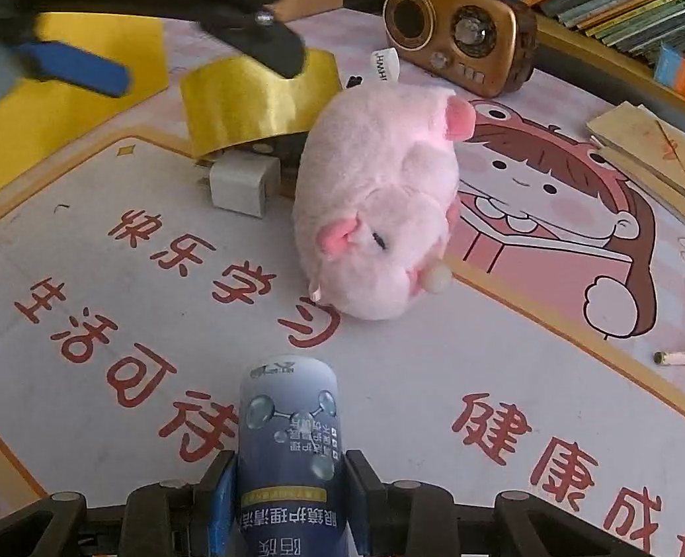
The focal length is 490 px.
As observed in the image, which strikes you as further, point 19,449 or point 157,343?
point 157,343

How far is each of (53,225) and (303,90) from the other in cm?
15.8

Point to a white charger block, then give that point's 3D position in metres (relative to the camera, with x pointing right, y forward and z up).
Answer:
[240,183], at (-0.050, 0.239, 0.048)

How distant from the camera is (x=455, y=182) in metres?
0.20

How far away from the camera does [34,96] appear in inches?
10.57

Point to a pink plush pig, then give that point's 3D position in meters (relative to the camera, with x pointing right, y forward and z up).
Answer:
[382, 203], at (0.015, 0.186, 0.028)

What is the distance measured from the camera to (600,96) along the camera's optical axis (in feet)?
1.57

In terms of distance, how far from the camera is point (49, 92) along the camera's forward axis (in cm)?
27.8

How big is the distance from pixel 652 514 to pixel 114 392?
0.743 ft

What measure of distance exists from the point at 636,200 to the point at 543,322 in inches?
6.68

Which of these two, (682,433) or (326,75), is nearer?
(682,433)

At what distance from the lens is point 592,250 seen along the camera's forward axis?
0.865ft

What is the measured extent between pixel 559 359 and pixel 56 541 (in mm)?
205

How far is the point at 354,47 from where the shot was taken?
0.45 metres

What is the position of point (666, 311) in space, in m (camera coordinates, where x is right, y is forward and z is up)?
(0.184, 0.236, -0.011)

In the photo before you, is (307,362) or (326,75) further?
(326,75)

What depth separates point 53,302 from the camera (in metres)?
0.21

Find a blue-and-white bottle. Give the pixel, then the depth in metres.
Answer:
(289, 471), 0.113 metres

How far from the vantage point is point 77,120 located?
0.31 m

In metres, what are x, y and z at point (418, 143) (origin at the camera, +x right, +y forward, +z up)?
(0.031, 0.195, 0.055)
